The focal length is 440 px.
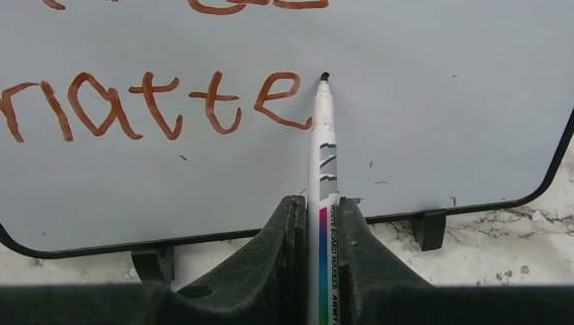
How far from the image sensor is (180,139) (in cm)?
20.4

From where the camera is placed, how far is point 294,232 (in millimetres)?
108

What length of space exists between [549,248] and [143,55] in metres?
0.268

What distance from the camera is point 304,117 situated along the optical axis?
0.200 meters

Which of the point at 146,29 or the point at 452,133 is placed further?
the point at 452,133

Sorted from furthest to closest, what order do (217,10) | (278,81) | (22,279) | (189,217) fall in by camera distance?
1. (22,279)
2. (189,217)
3. (278,81)
4. (217,10)

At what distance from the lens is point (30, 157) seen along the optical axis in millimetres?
207

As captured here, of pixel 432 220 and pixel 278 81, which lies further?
pixel 432 220

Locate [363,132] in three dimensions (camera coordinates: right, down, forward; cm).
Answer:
(3.7, -1.5, 20.7)

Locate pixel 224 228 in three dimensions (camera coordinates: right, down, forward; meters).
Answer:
(-0.033, 0.036, 0.244)

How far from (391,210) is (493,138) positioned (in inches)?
2.69

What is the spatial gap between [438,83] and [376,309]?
0.176 m

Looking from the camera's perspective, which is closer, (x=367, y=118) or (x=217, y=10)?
(x=217, y=10)

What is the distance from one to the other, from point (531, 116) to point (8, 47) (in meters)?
0.227

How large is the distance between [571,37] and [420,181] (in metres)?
0.099

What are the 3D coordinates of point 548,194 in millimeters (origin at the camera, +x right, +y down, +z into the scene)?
(179, 22, 280)

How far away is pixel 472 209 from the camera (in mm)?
233

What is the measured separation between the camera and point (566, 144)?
217 millimetres

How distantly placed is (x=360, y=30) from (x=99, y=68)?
0.104m

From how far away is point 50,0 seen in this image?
0.161 meters

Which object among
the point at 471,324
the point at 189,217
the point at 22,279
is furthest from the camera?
the point at 22,279

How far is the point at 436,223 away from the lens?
0.245 metres

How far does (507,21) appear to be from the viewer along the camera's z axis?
170 mm
